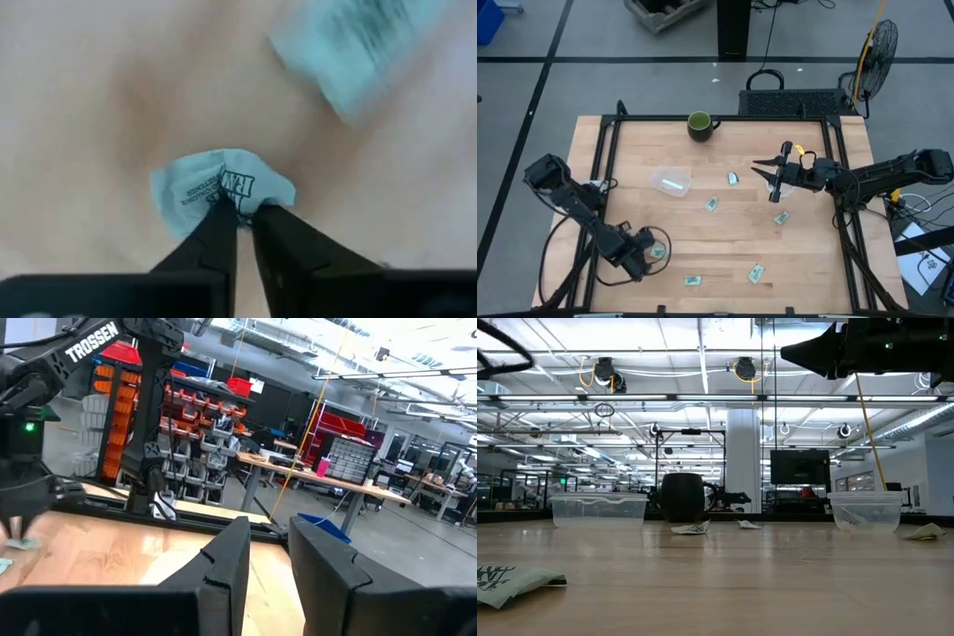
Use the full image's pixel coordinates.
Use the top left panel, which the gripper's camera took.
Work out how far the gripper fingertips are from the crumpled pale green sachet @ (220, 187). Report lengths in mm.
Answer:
11 mm
